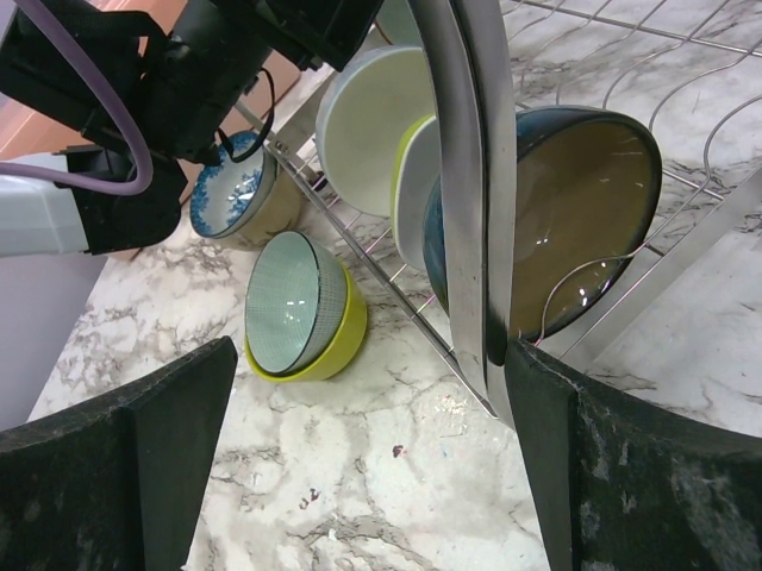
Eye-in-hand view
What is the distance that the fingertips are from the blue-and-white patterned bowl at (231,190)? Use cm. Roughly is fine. 41 cm
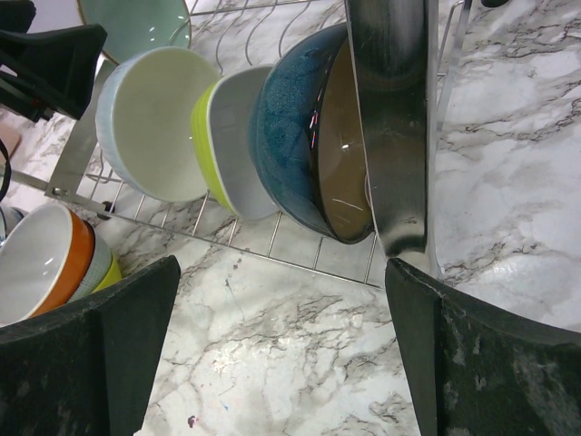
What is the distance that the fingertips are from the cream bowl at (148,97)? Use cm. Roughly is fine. 19 cm
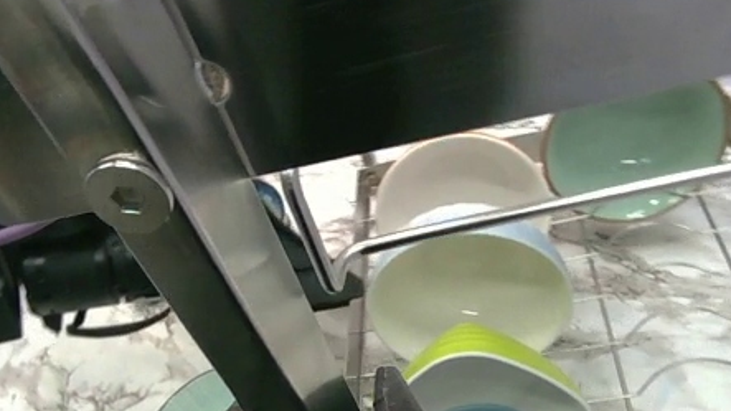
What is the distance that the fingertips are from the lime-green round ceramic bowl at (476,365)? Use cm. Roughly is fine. 18 cm
